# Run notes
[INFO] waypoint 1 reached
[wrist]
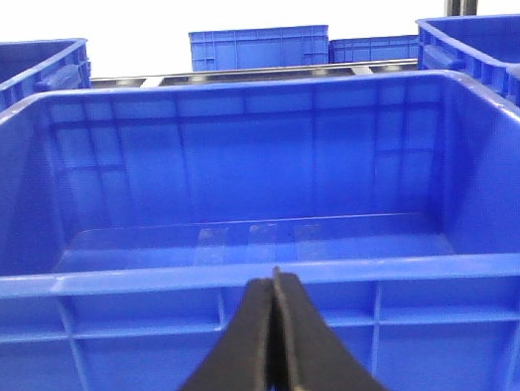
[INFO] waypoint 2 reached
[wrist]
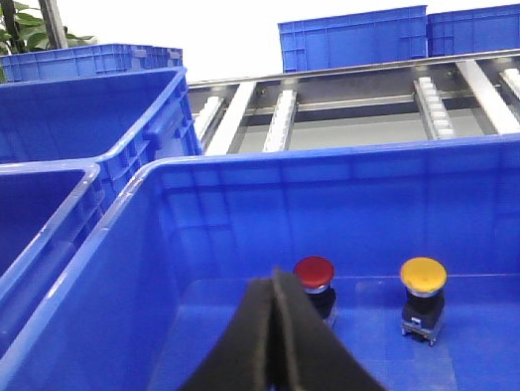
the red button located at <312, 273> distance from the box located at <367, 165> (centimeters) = 11.5
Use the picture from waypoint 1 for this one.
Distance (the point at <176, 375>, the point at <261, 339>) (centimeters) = 16.9
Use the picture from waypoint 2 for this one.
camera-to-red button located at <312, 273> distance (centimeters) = 45.9
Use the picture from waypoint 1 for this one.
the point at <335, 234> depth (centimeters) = 52.6
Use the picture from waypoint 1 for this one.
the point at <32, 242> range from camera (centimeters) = 46.0
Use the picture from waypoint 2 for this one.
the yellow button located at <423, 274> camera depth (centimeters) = 43.5
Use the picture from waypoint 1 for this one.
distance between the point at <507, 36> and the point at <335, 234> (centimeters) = 50.5
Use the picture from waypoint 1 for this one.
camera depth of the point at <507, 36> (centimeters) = 78.2
